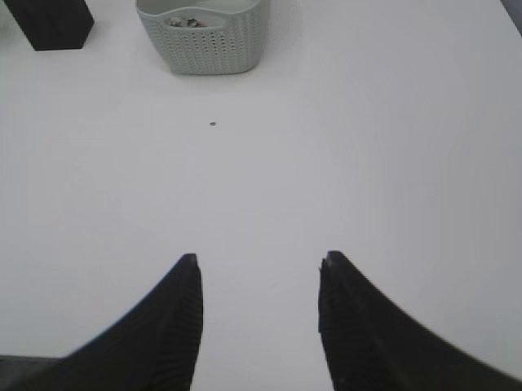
Forward distance along the gripper's pointing direction, fingertips to the basket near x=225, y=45? Answer in a sentence. Only counting the approach direction, the basket is forward of the fingertip plane by 39.1 centimeters.
Operator question: is the basket to the gripper's left in this view? Reply YES or NO. YES.
Vertical misalignment, gripper frame, to the basket: how much and which way? Answer in a sentence. In the wrist view, the vertical jog that puts the tool tip in line with the basket is 2.3 centimeters up.
